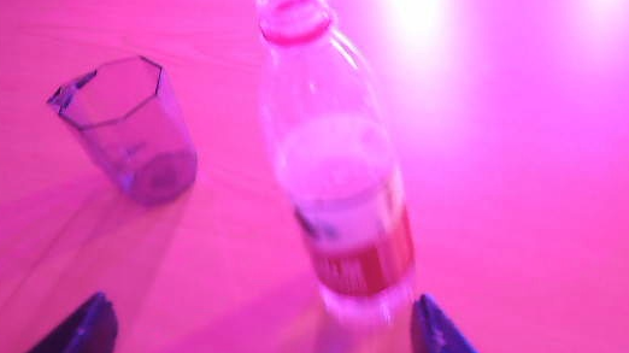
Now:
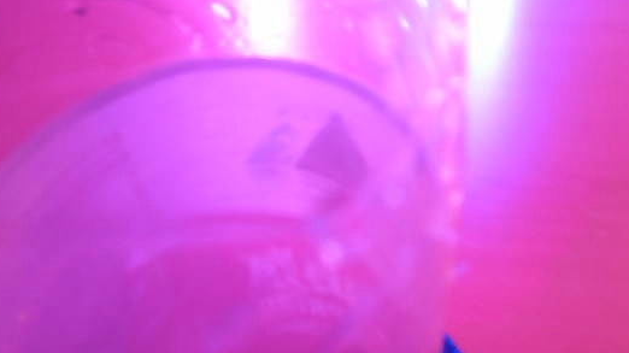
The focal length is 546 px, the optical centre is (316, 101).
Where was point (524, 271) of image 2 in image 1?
[507, 129]
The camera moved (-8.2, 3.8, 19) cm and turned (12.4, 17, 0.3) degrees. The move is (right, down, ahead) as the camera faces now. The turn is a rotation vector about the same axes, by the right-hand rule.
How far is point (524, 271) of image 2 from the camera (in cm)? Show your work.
In image 1: (507, 129)
Lens distortion: small
With the camera's turn undone = (507, 129) rotated by (-12.4, -17, -0.3) degrees = (341, 246)
Disparity in x = 341 − 524 = -183 px
Pixels from centre = 341 − 316 = 25 px
Depth = (focal length × move right − pixels from centre × move ahead) ÷ disparity = (546 × (-8.2) − 25 × 19) ÷ (-183) = (-4477.2 − 475) ÷ (-183) = -4952.2 ÷ (-183) = 27.1 cm
